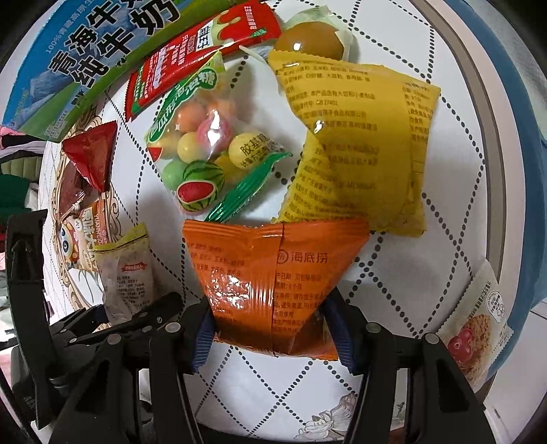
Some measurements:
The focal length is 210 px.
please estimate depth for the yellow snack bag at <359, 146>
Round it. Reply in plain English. The depth at the yellow snack bag at <359, 146> is 8 cm.
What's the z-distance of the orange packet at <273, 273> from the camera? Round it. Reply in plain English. Seen from the camera, the orange packet at <273, 273> lies at a depth of 8 cm.
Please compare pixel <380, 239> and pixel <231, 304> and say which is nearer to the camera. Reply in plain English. Measured from the camera, the closer of pixel <380, 239> and pixel <231, 304> is pixel <231, 304>.
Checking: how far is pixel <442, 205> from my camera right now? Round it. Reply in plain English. The distance from the camera to pixel <442, 205> is 10 cm.
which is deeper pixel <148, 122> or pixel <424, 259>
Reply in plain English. Out of pixel <148, 122> and pixel <424, 259>, the one further from the camera is pixel <148, 122>.
